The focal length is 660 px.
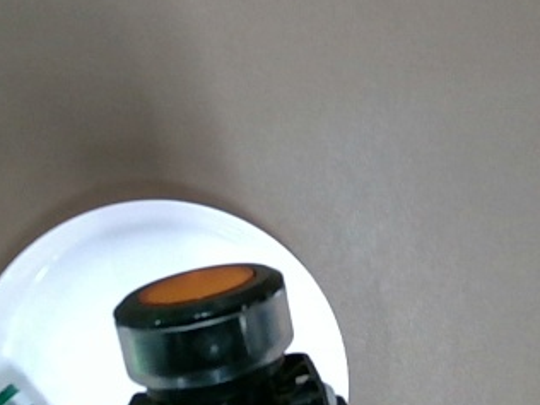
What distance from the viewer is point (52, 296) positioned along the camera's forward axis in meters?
0.329

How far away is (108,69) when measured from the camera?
326mm

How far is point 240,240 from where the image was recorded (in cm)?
32.5

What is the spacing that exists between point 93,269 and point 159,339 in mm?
217

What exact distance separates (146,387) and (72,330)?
21.7cm

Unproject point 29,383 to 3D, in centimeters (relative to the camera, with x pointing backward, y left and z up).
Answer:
(-33.1, 11.9, -9.0)

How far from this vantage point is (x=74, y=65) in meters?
0.326

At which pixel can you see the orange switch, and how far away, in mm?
[204, 320], 122 mm

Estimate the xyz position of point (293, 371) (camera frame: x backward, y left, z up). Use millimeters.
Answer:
(-142, -5, -36)

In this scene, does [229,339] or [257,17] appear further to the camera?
[257,17]

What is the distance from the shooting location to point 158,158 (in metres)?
0.330

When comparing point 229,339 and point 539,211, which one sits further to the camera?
point 539,211

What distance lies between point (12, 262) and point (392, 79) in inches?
8.27

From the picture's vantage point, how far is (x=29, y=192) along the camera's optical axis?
12.94 inches

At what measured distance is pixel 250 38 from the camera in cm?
32.8

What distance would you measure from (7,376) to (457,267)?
230 mm

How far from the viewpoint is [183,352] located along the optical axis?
0.122m

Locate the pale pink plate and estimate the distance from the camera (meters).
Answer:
(60, 294), 0.330 meters
